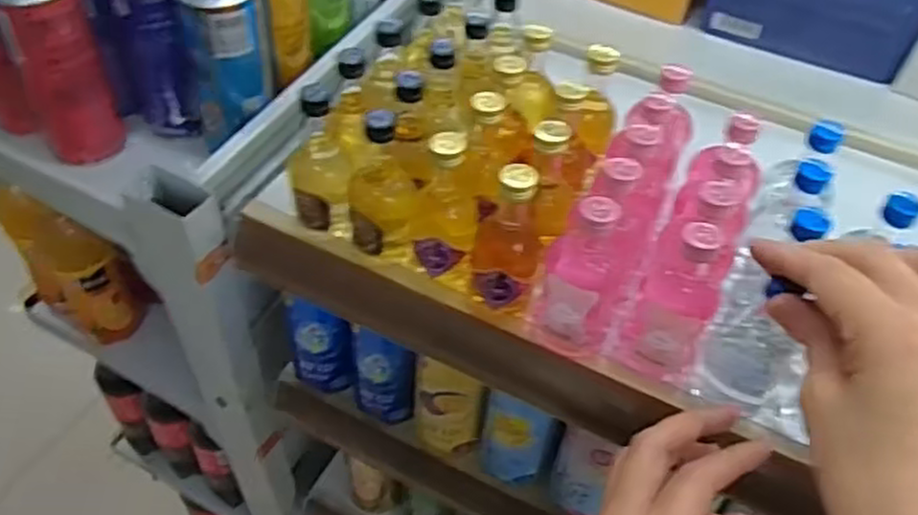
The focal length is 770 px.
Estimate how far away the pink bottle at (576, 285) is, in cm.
41.0
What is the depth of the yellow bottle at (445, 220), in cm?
43.5
